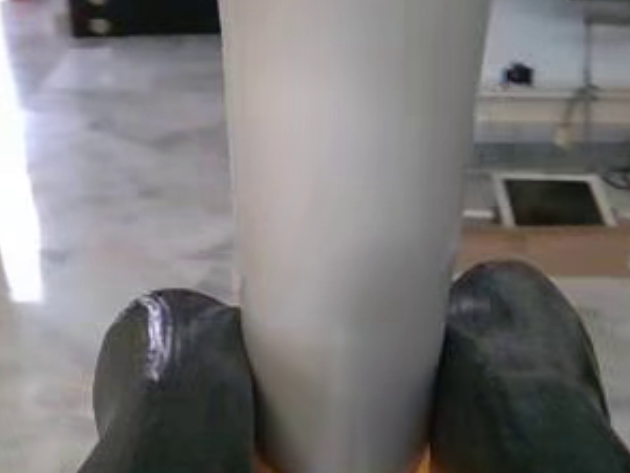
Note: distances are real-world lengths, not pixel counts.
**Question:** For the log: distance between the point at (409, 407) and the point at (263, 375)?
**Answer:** 15 mm

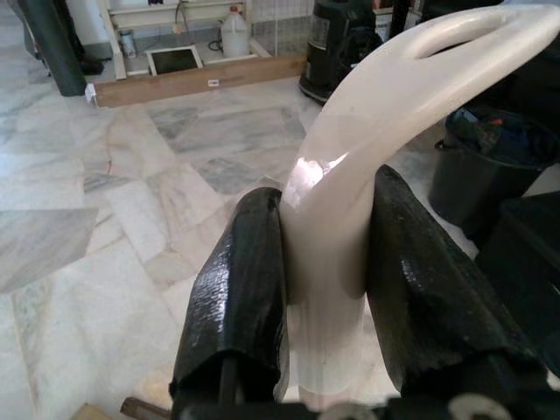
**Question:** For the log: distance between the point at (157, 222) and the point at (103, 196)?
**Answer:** 242 mm

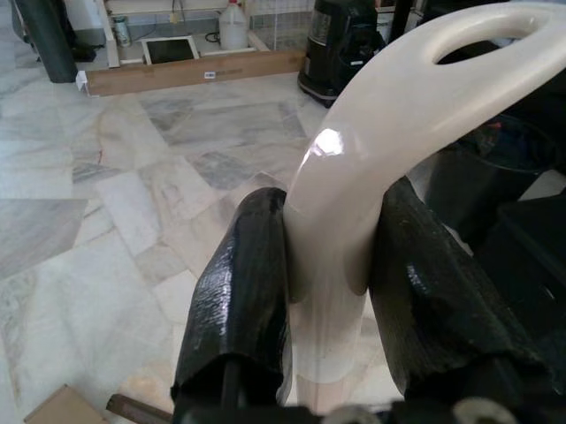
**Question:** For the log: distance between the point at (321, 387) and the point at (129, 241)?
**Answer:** 992 mm

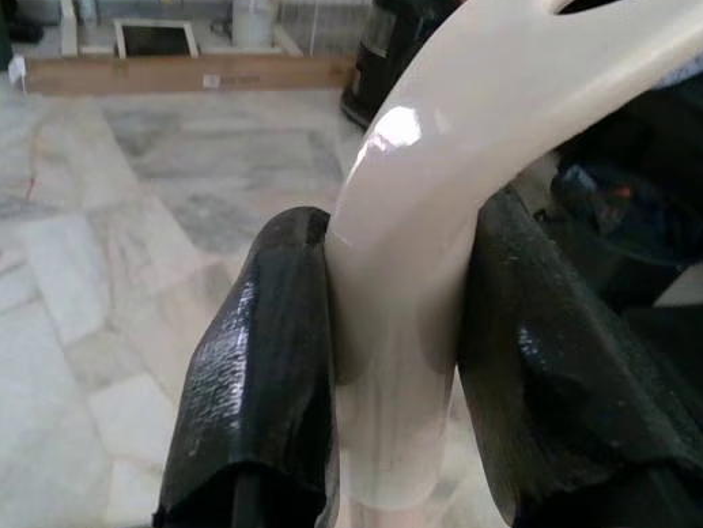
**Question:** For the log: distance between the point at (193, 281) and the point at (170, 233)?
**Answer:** 158 mm

